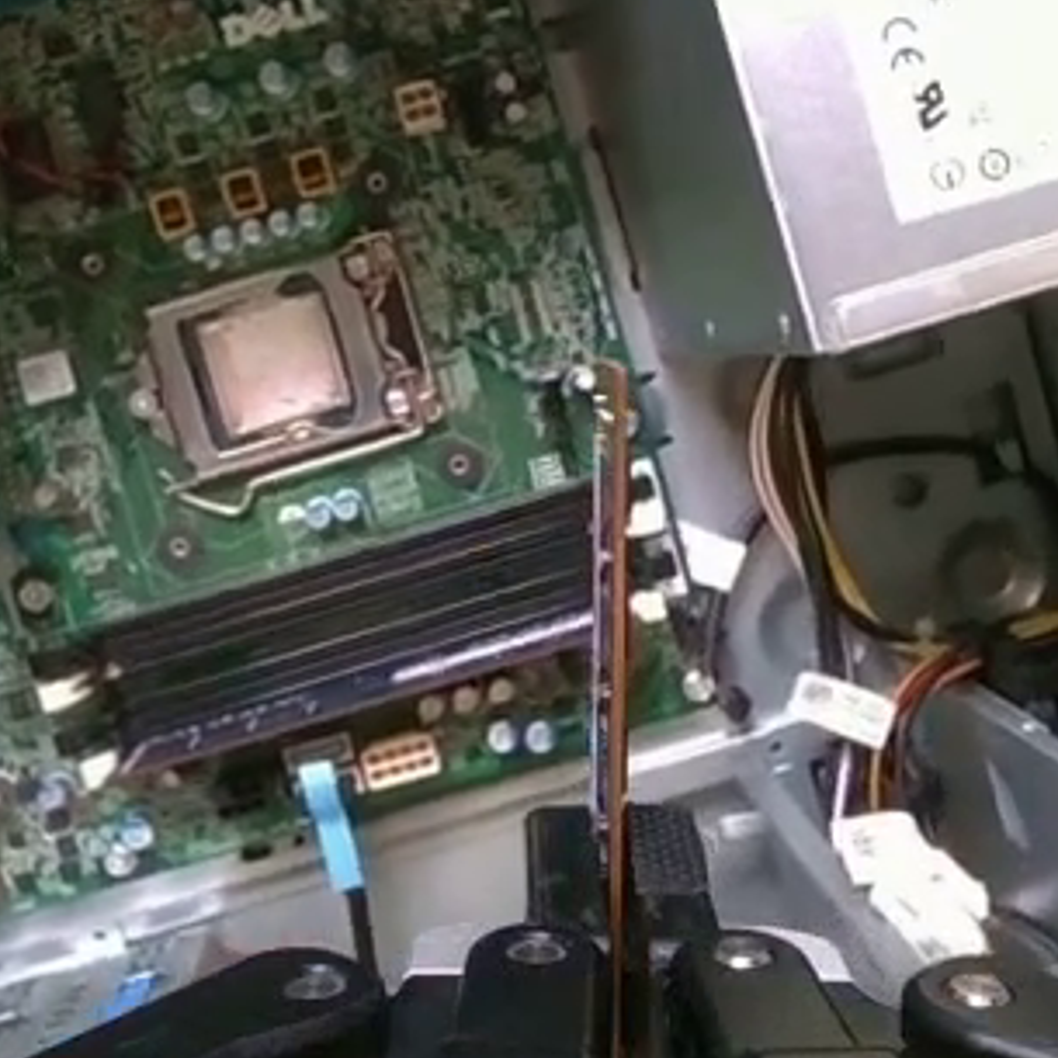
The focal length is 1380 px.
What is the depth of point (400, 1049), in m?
0.111
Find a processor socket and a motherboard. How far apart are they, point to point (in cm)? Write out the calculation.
Processor socket: at (293, 369), depth ≈ 34.7 cm
Motherboard: at (116, 334), depth ≈ 35.0 cm
Offset across the image ≈ 4.7 cm
Depth offset = 35.0 - 34.7 = 0.3 cm
Straight-line distance = √(offset across the image² + depth offset²) = √(4.7² + 0.3²) = 4.7 cm
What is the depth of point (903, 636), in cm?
35.0
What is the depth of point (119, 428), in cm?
35.1
